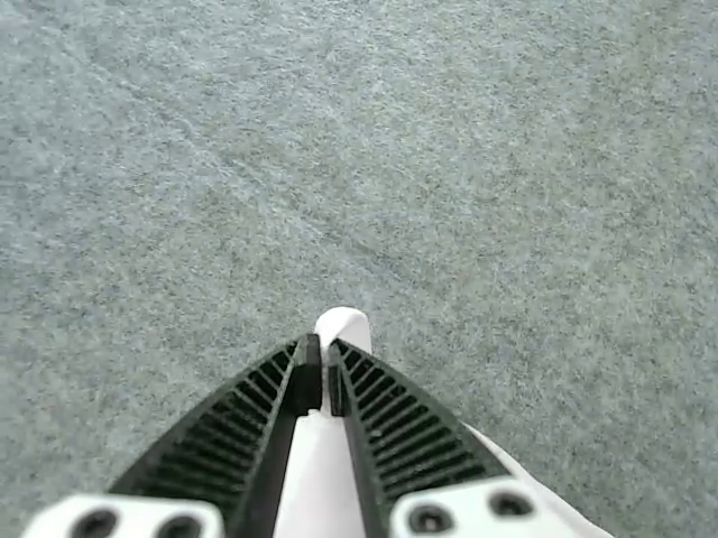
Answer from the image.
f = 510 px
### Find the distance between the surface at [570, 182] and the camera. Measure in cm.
Roughly 24.6 cm.

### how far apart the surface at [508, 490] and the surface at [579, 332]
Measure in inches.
Roughly 6.2 in.

